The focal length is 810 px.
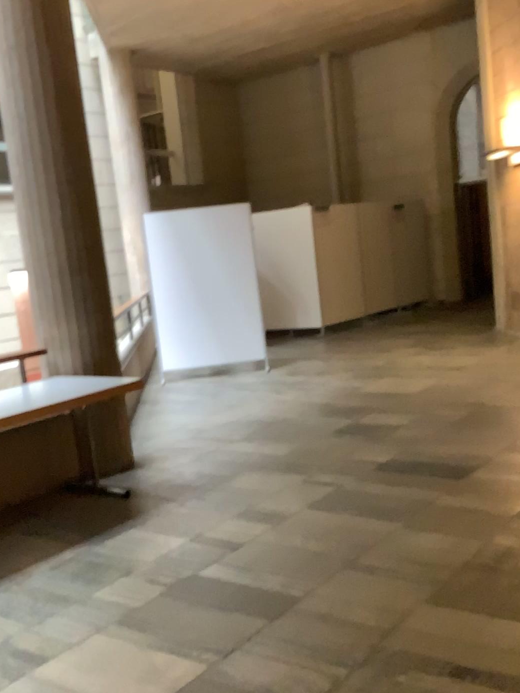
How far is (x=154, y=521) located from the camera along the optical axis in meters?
4.42

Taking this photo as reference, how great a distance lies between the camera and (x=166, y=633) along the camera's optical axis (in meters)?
3.10

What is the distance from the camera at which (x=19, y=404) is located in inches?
176

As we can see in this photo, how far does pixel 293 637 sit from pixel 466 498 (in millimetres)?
1665

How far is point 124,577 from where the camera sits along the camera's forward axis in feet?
12.1

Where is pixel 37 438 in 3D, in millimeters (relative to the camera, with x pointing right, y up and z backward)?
(-1334, -554, -4838)

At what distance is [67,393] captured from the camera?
4663 mm

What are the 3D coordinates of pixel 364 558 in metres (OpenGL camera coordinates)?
(0.47, -0.96, -3.63)

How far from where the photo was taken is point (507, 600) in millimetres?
3091

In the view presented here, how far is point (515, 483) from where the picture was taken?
443 cm

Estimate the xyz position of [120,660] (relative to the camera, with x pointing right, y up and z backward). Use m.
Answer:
(-0.51, -1.15, -2.92)

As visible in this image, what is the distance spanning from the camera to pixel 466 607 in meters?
3.07

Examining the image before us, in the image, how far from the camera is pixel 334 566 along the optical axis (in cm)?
358
